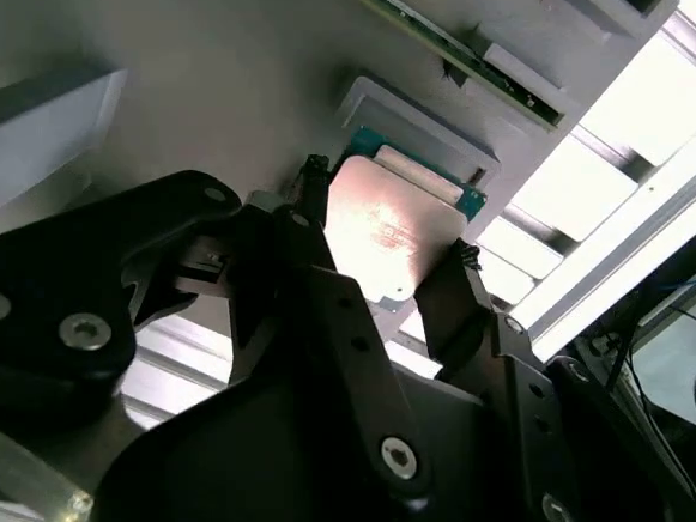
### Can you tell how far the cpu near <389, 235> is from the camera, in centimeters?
In this image, the depth of the cpu near <389, 235> is roughly 14.5cm.

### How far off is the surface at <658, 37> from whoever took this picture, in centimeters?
The distance between the lens and the surface at <658, 37> is 15.4cm.

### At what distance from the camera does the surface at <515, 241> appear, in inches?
The surface at <515, 241> has a depth from the camera of 7.8in.

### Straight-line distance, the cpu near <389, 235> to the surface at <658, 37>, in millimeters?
Straight-line distance, the cpu near <389, 235> to the surface at <658, 37>: 111mm.

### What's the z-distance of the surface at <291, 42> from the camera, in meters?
The distance between the lens and the surface at <291, 42> is 0.152m.

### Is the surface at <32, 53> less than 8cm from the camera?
no

